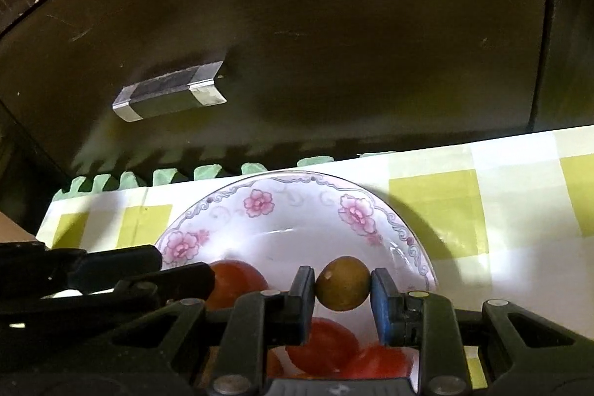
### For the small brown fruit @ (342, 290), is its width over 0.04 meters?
nope

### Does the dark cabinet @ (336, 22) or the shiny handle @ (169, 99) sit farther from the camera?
It's the shiny handle.

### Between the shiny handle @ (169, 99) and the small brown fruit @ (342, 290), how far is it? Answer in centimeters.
roughly 15.7 centimeters

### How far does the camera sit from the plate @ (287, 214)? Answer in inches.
8.6 inches, roughly.

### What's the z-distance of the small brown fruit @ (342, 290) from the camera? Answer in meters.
It's 0.137 meters away.

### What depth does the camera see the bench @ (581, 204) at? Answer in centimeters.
Estimated at 18.1 centimeters.

